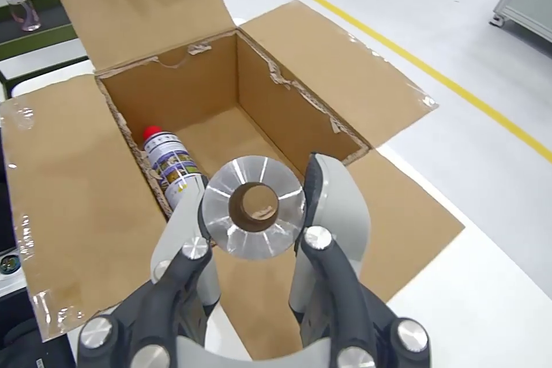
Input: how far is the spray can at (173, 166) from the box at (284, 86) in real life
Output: 8 inches.
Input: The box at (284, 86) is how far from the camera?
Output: 16 inches.
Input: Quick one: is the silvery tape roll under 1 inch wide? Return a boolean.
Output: False
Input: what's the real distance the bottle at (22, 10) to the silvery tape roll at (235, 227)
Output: 53 inches.
